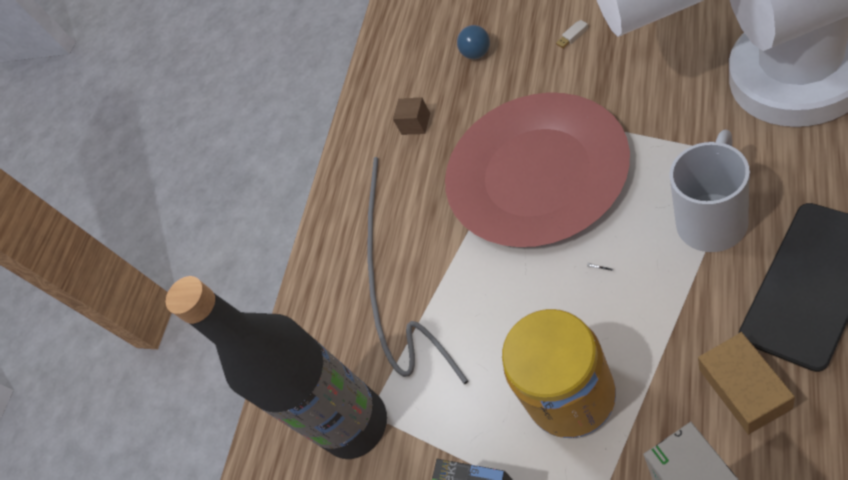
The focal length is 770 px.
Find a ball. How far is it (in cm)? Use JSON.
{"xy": [473, 42], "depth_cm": 96.3}
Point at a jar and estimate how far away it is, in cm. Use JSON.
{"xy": [559, 373], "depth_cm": 62.7}
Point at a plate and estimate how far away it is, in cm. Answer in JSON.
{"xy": [537, 169], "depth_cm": 87.1}
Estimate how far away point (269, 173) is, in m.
2.302
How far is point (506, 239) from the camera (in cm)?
82.5
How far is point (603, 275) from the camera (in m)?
0.782
